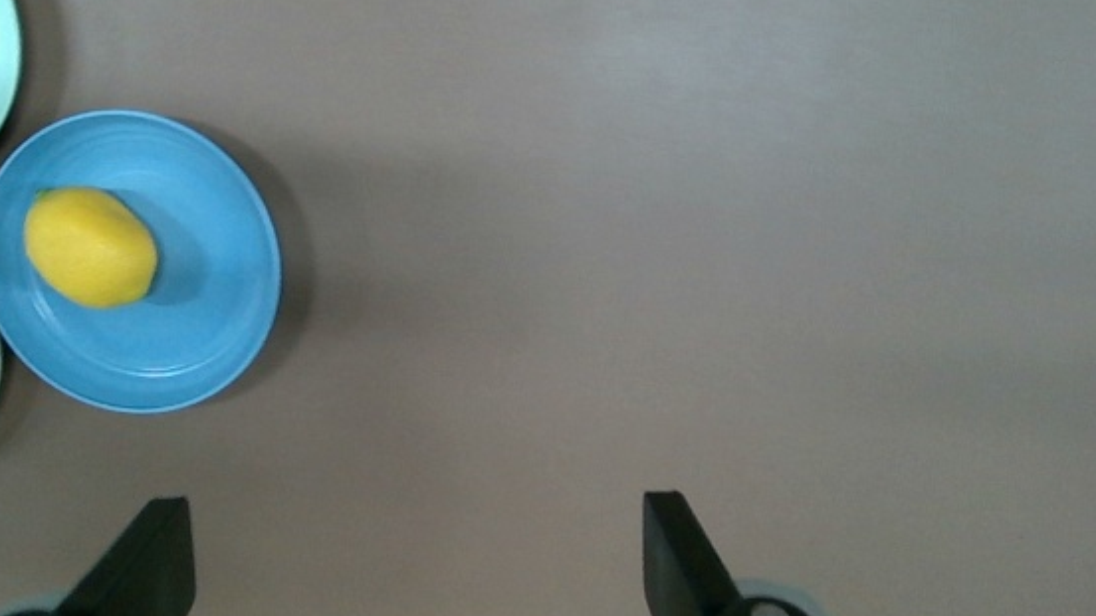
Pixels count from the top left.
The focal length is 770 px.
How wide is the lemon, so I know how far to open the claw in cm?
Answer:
8.4
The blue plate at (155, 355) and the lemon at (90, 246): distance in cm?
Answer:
9.7
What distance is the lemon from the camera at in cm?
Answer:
44.1
